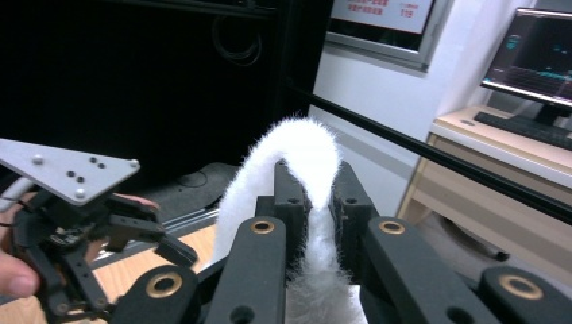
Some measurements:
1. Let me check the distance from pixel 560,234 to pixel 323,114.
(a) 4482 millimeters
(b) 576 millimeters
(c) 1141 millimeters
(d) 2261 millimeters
c
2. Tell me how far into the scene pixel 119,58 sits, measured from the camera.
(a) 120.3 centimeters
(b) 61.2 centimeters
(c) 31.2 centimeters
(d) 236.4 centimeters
a
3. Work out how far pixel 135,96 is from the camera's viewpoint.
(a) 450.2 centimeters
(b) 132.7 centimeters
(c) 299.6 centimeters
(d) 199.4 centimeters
b
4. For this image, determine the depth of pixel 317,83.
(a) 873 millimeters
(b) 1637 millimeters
b
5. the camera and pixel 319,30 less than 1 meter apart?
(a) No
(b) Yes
a
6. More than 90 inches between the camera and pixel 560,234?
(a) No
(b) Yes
a
